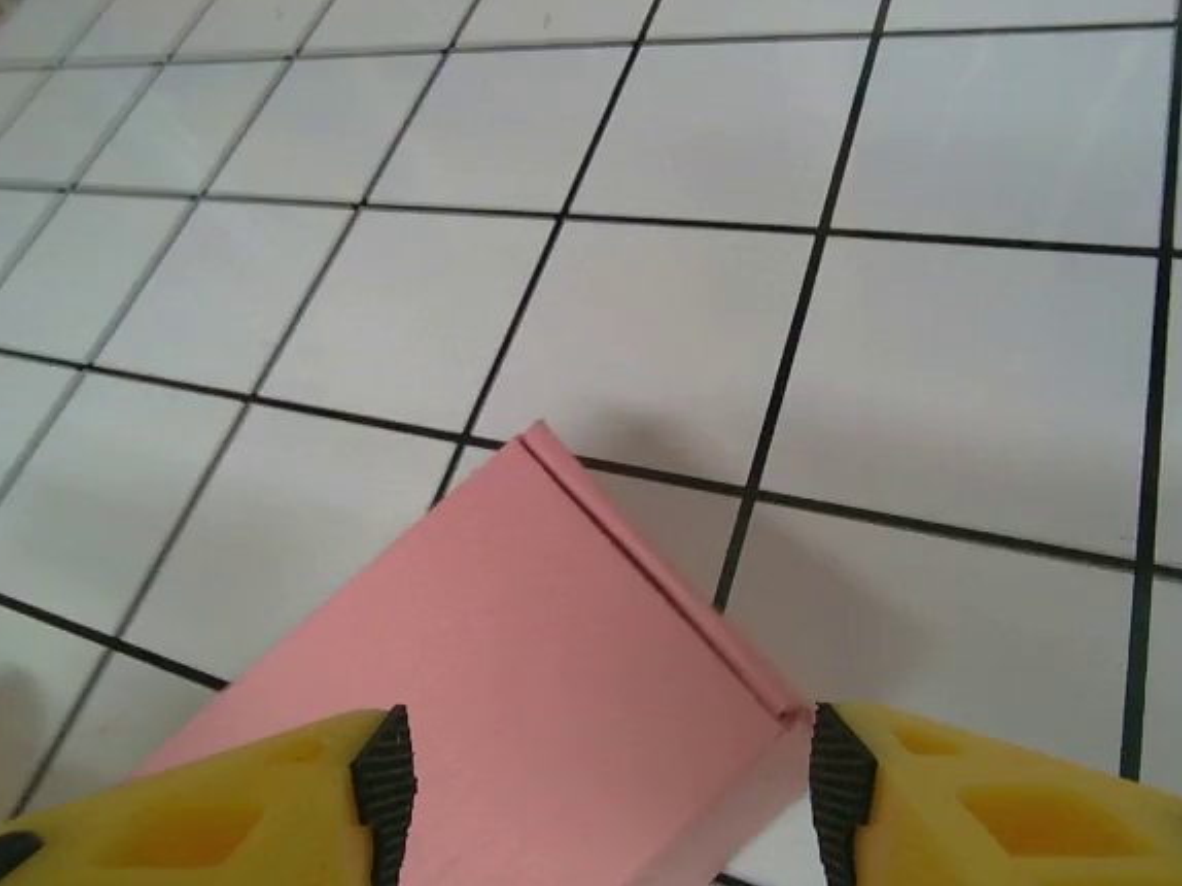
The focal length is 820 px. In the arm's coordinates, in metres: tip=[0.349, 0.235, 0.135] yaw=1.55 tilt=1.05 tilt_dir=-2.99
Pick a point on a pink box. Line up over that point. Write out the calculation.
Pink box: at (608, 740)
Where the gripper would land: (749, 852)
Offset right in the picture ≈ -0.023 m
Offset up in the picture ≈ 0.020 m
Picture right, in the arm's axes = (cos(yaw), sin(yaw)) = (cos(1.55), sin(1.55)) = (0.021, 1.000)
Picture up, in the arm's axes = (-sin(yaw), cos(yaw)) = (-1.000, 0.021)
Move = offset right × picture right + offset up × picture up = -0.023 × (0.021, 1.000) + 0.020 × (-1.000, 0.021) = (-0.020, -0.023) m
Target = tip + move = (0.349, 0.235) + (-0.020, -0.023) = (0.329, 0.212) m
Length of the move = √((-0.020)² + (-0.023)²) = 0.030 m
Already lined up (within 0.02 m)? 0.030 ≥ 0.02, so no
